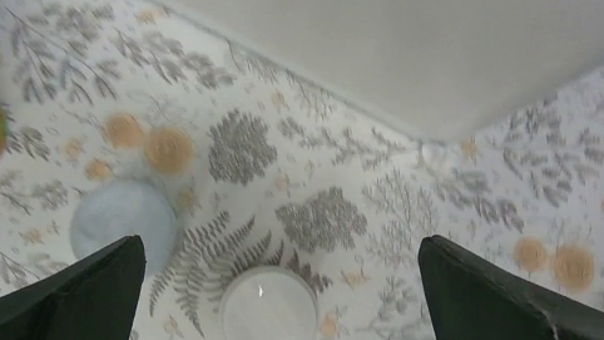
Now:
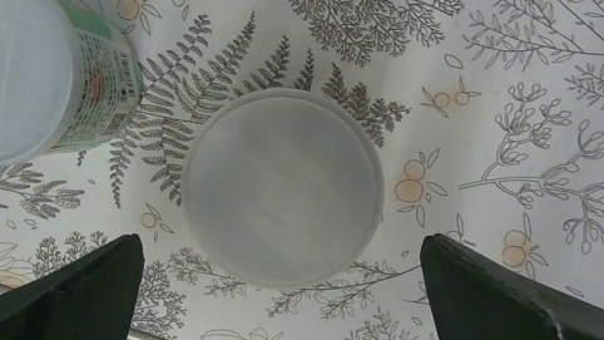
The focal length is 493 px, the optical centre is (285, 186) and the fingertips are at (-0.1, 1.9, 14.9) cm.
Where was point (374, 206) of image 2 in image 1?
[314, 332]
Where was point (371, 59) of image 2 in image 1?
[315, 251]
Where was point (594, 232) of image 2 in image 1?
out of view
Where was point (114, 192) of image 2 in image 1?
[150, 306]
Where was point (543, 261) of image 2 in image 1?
out of view
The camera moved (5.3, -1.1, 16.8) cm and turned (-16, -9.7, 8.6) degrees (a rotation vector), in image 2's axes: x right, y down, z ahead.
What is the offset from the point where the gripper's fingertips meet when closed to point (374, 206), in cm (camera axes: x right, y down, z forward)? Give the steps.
In image 1: (314, 332)
Lens distortion: small, but there's too little parallax to triangulate reliably
Estimated depth ~ 15.6 cm
Right of the camera = (x - centre x) * depth / focal length = (374 - 285) * 15.6 / 493 = 2.8 cm
Down from the camera = (y - centre y) * depth / focal length = (206 - 186) * 15.6 / 493 = 0.6 cm
Offset = (right, down, depth) - fingertips = (2.8, 0.6, 15.6) - (-0.1, 1.9, 14.9) = (2.9, -1.3, 0.7) cm
Would closing now pinch that exact spot? maybe
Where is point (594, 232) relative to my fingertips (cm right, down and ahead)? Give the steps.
In image 1: out of view, so can't triangulate
Estimated depth ~ 22.3 cm
Right of the camera ~ 14.2 cm
Down from the camera ~ 2.1 cm
Offset = (right, down, depth) - fingertips = (14.2, 2.1, 22.3) - (-0.1, 1.9, 14.9) = (14.3, 0.2, 7.4) cm
Would closing now pinch that exact spot? no
